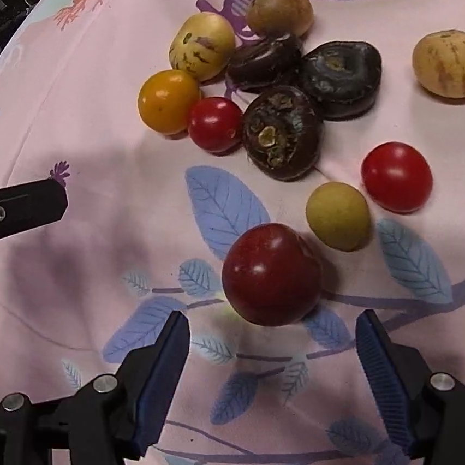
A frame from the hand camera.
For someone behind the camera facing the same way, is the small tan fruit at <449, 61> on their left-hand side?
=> No.
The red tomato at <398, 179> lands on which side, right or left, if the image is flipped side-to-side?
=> Left.
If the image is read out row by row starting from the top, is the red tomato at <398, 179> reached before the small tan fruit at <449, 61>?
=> No.
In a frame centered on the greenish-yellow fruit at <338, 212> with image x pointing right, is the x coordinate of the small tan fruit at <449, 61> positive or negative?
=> Positive.
